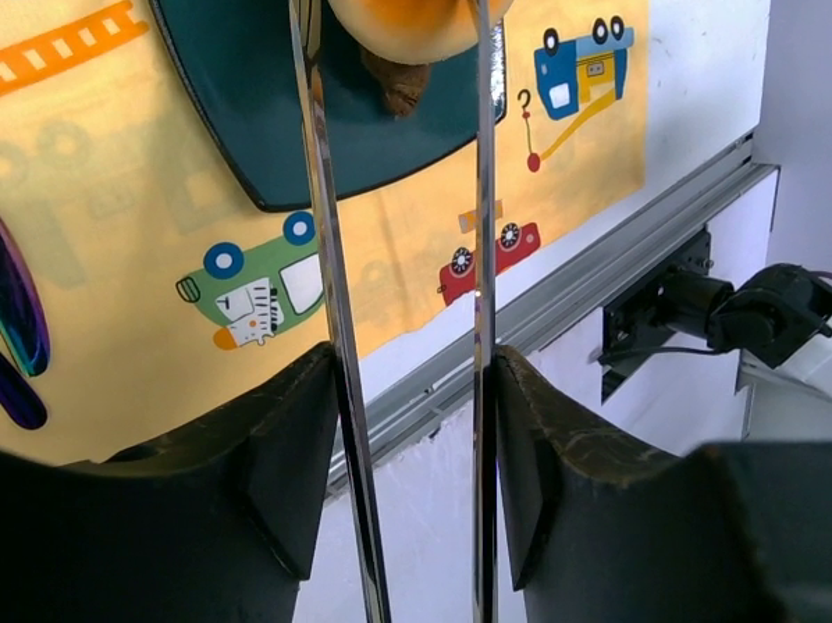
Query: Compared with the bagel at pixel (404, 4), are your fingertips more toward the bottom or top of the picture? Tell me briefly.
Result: The fingertips are closer to the bottom edge than the bagel at pixel (404, 4).
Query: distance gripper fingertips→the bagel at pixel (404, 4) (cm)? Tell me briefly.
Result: The straight-line distance between the gripper tips and the bagel at pixel (404, 4) is 12.6 centimetres.
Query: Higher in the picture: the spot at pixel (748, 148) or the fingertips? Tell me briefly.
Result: In the picture, the spot at pixel (748, 148) appears higher than the fingertips.
